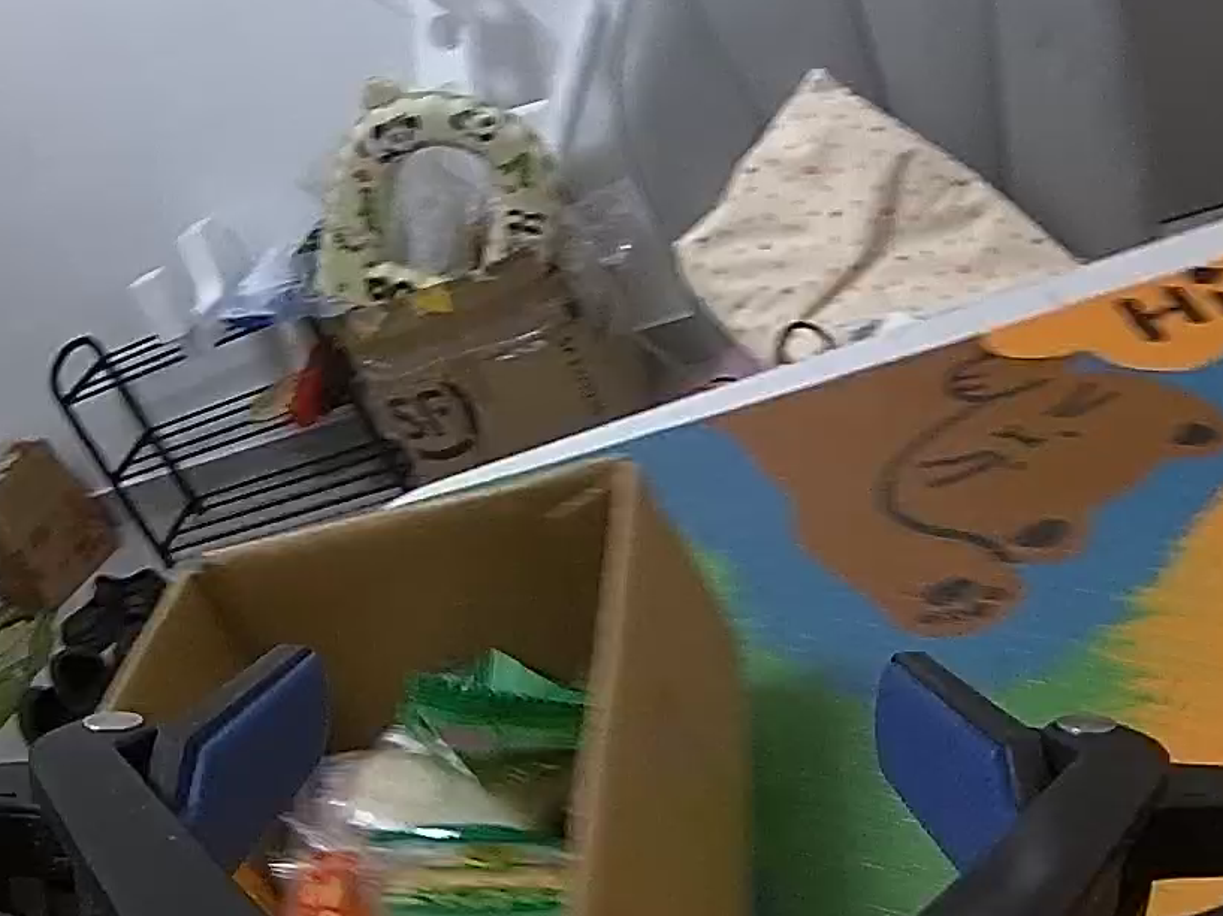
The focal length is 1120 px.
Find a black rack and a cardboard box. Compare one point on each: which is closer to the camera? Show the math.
Black rack: at (356, 466), depth: about 220.9 cm
Cardboard box: at (482, 365), depth: about 180.9 cm
Depths: 180.9 < 220.9
Answer: cardboard box
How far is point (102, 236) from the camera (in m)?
2.136
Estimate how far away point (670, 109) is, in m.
1.002
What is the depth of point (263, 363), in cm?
223.9
